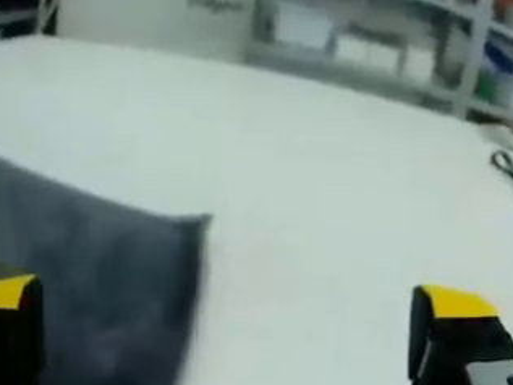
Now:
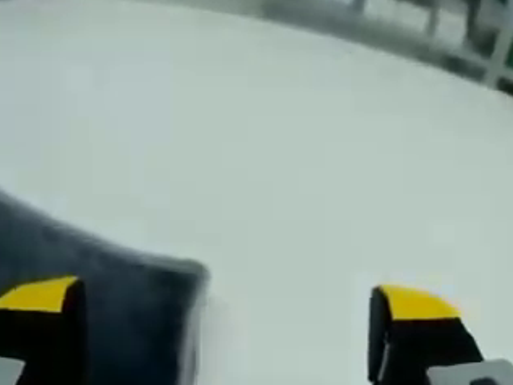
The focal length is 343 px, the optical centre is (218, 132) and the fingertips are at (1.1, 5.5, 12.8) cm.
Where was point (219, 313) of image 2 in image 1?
[225, 261]
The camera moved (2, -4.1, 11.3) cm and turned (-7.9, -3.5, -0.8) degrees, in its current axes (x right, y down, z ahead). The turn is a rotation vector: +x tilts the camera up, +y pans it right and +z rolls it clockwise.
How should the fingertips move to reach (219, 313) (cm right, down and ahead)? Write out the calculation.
In image 1: (225, 261)
Lens distortion: too large to triangulate
Depth by eye ≈ 15.8 cm
Right of the camera ≈ 0.0 cm
Down from the camera ≈ 9.2 cm
From the fingertips = (right, down, depth) - fingertips = (0.0, 9.2, 15.8) - (1.1, 5.5, 12.8) = (-1.1, 3.7, 3.0) cm
Would the fingertips close on that exact spot? no
